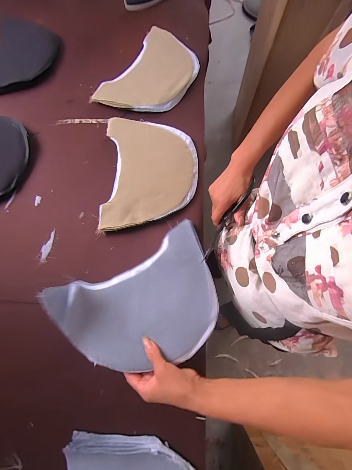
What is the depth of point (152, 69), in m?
0.580
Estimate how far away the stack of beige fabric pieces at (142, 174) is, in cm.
51.9
